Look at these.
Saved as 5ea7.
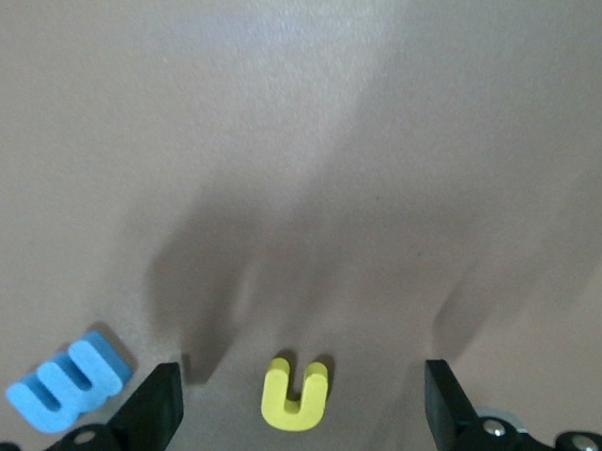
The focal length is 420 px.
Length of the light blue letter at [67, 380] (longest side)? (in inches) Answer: approx. 1.5 inches
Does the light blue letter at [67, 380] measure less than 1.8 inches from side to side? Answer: yes
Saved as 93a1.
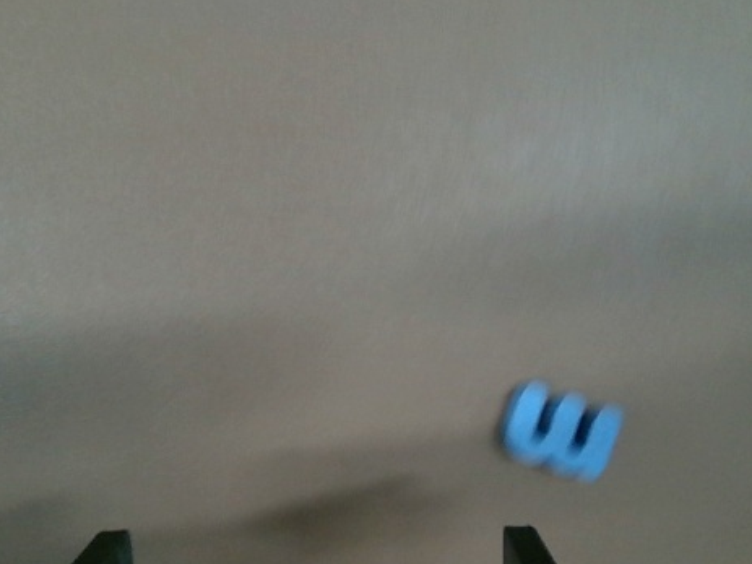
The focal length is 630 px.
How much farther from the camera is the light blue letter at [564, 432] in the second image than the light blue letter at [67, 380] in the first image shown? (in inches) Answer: 2.7 inches
